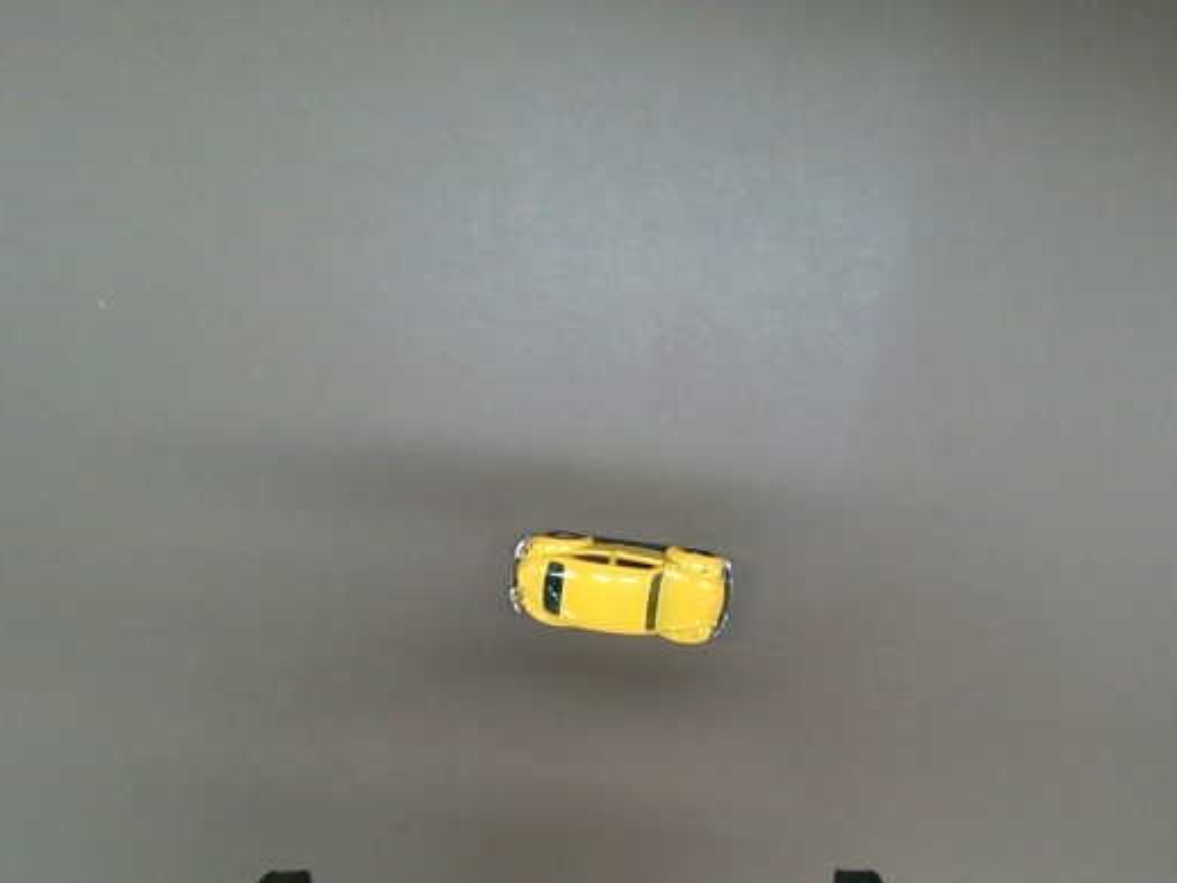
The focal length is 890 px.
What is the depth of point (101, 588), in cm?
45.7
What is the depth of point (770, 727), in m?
0.48
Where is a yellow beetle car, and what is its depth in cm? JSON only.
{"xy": [606, 586], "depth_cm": 42.5}
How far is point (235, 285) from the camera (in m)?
0.42
